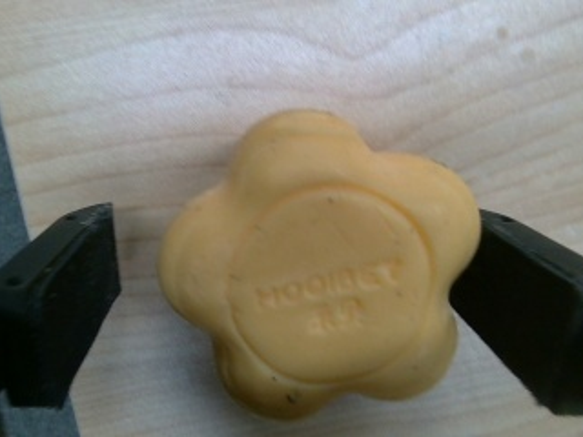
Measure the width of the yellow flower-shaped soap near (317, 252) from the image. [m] 0.055 meters
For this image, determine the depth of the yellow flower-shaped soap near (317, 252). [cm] 6.6 centimeters
